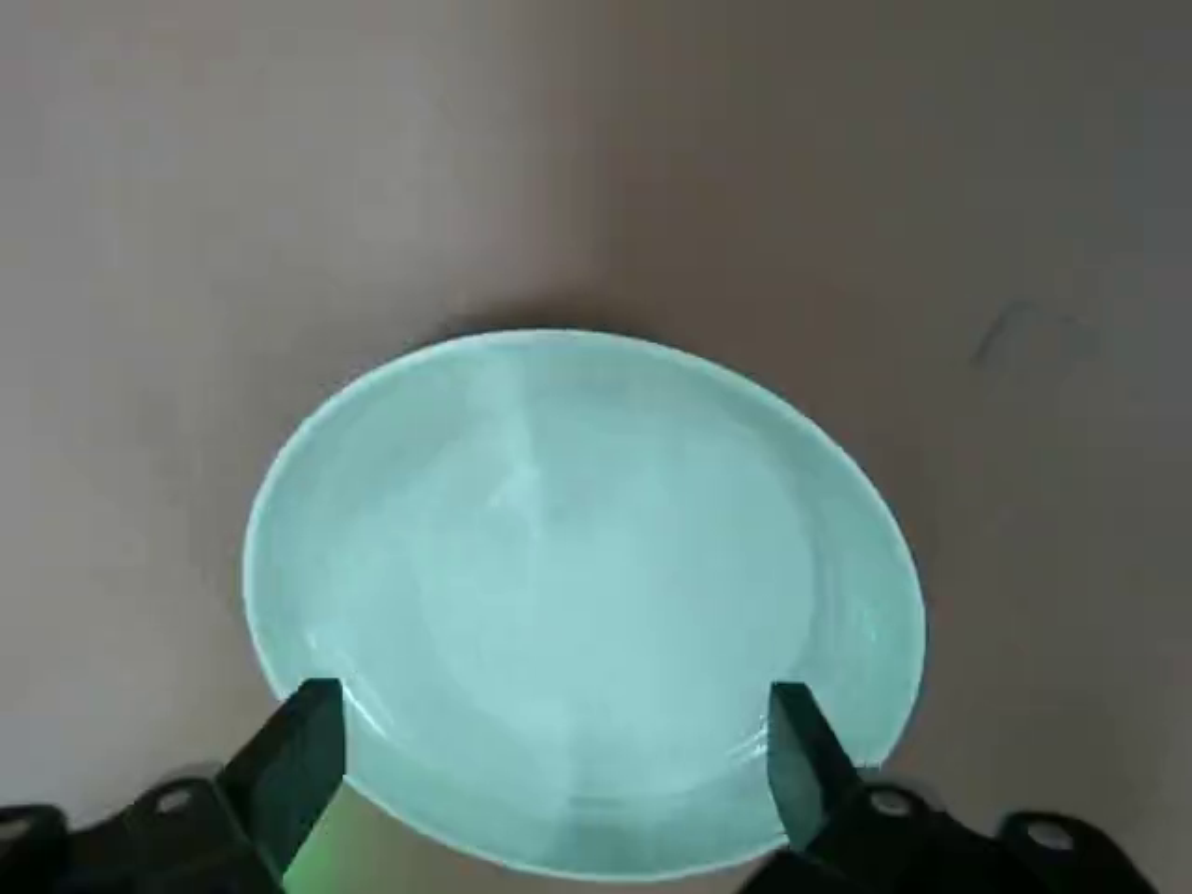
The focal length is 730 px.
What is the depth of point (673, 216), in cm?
18.1
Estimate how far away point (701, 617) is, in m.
0.223
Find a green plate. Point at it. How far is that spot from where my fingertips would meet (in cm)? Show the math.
Where the fingertips would meet: at (561, 691), depth ≈ 15.6 cm
Green plate: at (582, 596), depth ≈ 22.5 cm
Ahead = object depth − fingertip depth = 22.5 − 15.6 = 6.9 cm
Right of the fingertips ≈ 0.3 cm
Down from the fingertips ≈ -0.7 cm
Total distance = √(ahead² + right² + down²) = √(6.9² + 0.3² + (-0.7)²) = 6.9 cm
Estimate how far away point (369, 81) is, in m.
0.175
